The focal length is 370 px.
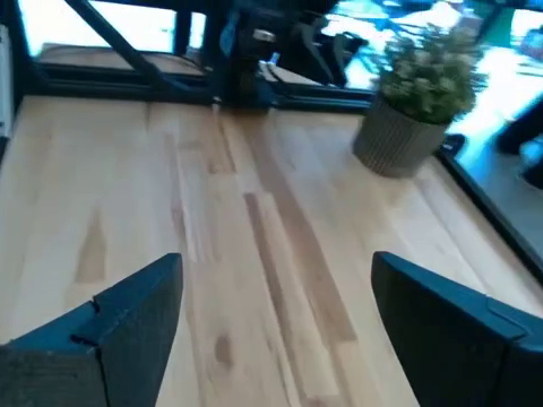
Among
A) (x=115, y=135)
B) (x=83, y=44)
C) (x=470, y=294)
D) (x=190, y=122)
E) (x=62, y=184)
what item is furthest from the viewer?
(x=83, y=44)

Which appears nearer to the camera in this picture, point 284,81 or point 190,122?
point 190,122

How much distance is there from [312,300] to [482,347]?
1.256 feet

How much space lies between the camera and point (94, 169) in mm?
490

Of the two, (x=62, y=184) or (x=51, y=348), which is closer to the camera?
(x=51, y=348)

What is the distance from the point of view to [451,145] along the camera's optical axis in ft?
2.45

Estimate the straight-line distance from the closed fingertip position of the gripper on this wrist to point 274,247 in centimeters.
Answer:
37.1

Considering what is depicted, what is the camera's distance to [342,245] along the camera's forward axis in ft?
1.68

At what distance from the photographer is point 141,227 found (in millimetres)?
445

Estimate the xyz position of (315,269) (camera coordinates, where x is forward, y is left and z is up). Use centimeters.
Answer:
(47.2, -5.5, -8.4)

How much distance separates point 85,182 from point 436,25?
21.24 inches

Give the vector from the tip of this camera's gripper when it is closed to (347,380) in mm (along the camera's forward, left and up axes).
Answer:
(274, -76, -165)

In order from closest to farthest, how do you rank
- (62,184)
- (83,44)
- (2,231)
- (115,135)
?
(2,231) → (62,184) → (115,135) → (83,44)

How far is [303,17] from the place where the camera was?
47.6 centimetres

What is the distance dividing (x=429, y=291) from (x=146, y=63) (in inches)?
24.08

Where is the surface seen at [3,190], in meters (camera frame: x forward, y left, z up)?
(0.428, 0.331, 0.016)

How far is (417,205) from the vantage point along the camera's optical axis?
61.6 centimetres

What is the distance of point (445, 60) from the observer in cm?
51.2

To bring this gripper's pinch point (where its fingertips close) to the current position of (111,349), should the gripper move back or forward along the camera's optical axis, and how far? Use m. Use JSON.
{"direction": "back", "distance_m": 0.050}

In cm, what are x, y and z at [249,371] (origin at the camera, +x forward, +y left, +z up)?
(36.2, 2.2, -16.8)

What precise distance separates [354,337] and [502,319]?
14.87 inches

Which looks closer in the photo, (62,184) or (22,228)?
(22,228)

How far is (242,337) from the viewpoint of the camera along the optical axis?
0.38 meters

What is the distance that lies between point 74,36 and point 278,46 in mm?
468

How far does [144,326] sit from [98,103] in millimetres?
612

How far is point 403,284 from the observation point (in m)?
0.09

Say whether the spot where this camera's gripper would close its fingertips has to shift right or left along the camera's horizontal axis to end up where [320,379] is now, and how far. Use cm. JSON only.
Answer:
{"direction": "right", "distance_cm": 4.7}
